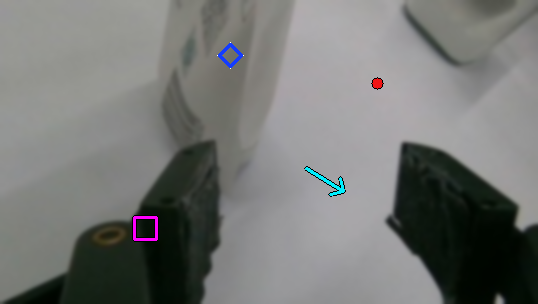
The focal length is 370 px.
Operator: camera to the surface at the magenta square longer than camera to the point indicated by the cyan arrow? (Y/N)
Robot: N.
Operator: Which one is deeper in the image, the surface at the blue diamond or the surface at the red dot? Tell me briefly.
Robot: The surface at the red dot is farther.
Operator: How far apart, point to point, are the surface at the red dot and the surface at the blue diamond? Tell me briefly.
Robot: They're about 0.159 metres apart.
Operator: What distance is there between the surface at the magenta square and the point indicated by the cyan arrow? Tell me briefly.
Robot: Approximately 0.128 metres.
